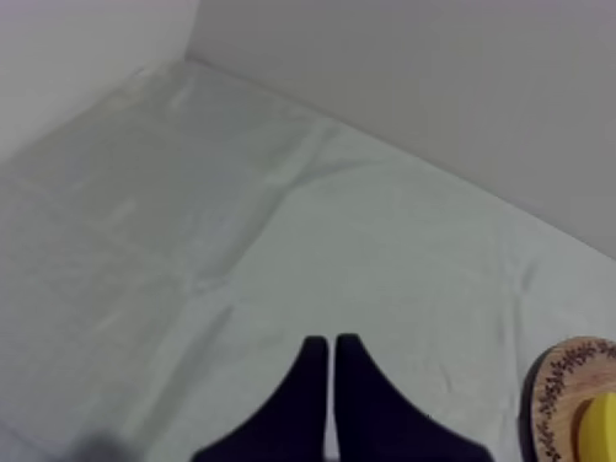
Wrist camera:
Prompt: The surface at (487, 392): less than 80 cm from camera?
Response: Yes.

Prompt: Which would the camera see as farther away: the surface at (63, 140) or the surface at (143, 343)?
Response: The surface at (63, 140).

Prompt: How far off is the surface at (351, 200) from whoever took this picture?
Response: About 53.2 cm.

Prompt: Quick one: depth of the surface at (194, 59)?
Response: About 69.4 cm.

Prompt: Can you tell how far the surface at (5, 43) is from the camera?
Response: About 35.9 cm.

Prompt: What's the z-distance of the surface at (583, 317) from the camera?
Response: About 50.6 cm.

